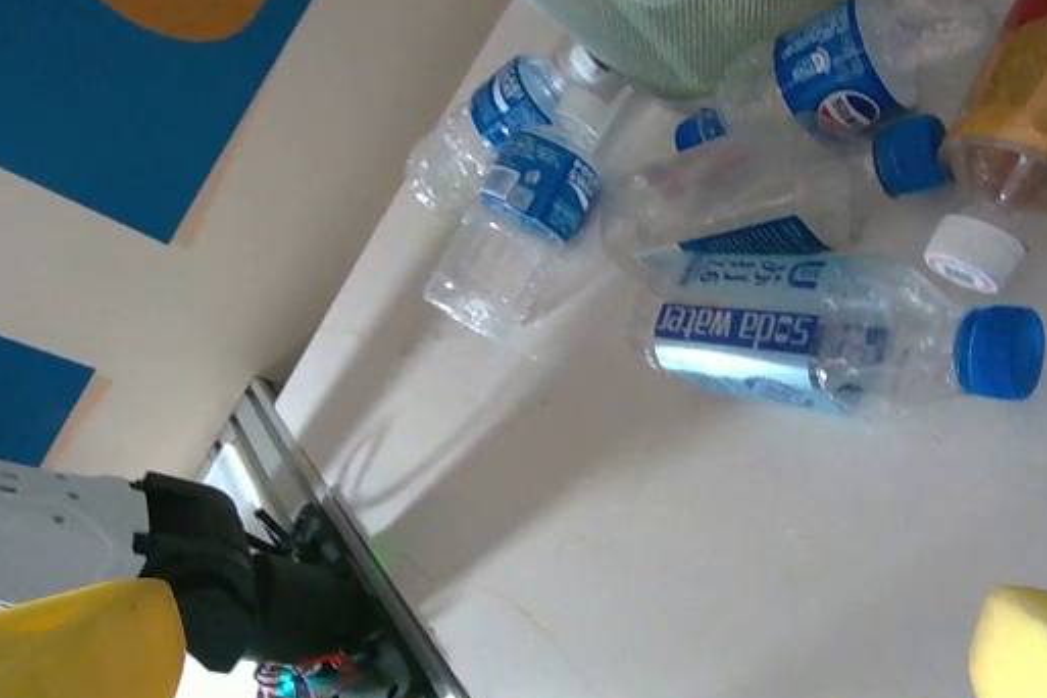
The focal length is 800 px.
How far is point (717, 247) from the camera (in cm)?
36.9
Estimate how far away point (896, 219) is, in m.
0.355
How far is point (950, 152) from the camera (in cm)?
29.7
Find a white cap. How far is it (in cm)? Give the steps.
Pixel: (970, 254)
Opposite edges: (933, 233), (1012, 272)
Size in pixels = √((1012 - 933)² + (272 - 233)²) = 88 px
True size ≈ 3.0 cm
Distance = focal length · true size / size in pixels = 800 · 3.0 / 88 = 27.3 cm
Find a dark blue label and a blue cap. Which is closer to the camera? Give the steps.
Dark blue label: pixel (829, 82), depth ≈ 35.0 cm
Blue cap: pixel (1003, 337), depth ≈ 26.2 cm
Compare the depths: 26.2 < 35.0
Closer to the camera: blue cap
